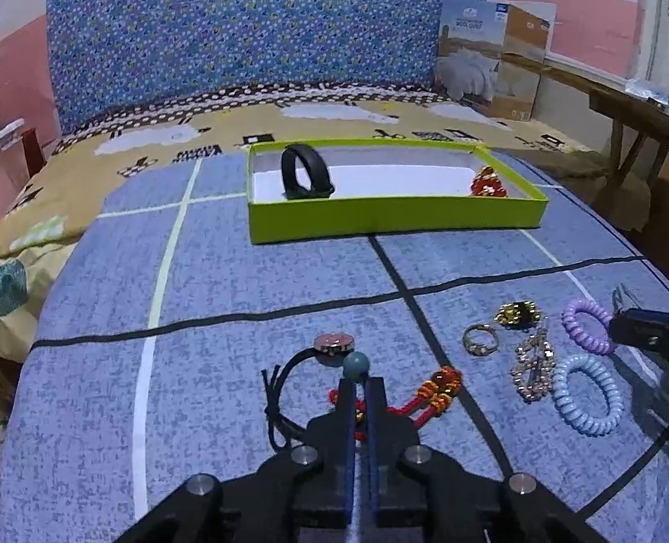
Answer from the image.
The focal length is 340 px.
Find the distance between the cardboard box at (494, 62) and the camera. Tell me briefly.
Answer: Close to 1022 millimeters.
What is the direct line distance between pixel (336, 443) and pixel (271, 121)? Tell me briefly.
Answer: Just about 895 millimeters.
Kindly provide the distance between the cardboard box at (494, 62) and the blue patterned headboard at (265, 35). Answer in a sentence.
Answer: They're about 897 millimeters apart.
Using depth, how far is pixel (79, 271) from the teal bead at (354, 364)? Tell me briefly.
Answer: About 231 millimeters, straight-line.
